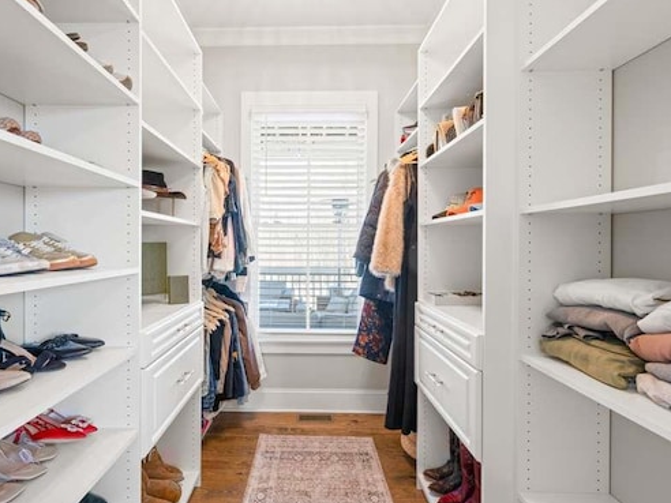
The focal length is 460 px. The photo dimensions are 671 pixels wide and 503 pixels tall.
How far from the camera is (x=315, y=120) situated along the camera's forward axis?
3.24m

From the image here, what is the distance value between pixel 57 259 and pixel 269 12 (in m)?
2.40

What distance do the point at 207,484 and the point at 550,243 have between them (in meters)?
1.88

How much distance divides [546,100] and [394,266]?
43.0 inches

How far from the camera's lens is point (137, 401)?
141cm

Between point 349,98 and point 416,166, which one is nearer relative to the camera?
point 416,166

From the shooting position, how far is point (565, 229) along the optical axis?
1.43 metres

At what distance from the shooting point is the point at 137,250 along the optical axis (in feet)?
4.69

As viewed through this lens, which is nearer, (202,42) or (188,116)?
(188,116)

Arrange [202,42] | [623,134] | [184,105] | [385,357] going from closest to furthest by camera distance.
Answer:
[623,134]
[184,105]
[385,357]
[202,42]

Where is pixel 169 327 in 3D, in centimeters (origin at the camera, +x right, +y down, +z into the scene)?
(-63, 29, 170)

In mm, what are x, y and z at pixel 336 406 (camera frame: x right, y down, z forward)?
(-2, 1086, 3202)

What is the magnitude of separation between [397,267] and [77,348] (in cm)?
150

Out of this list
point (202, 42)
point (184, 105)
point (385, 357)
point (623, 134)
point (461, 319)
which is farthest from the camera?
point (202, 42)

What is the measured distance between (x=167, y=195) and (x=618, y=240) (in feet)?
5.42

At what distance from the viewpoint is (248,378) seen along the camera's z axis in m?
2.72

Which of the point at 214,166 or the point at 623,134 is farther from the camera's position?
the point at 214,166

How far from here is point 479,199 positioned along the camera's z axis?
1859mm

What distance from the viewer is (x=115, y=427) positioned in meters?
1.40

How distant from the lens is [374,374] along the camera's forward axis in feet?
10.6

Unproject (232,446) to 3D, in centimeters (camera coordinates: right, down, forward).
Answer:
(-60, 114, 263)

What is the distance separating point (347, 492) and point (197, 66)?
219 cm

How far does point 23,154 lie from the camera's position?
950mm
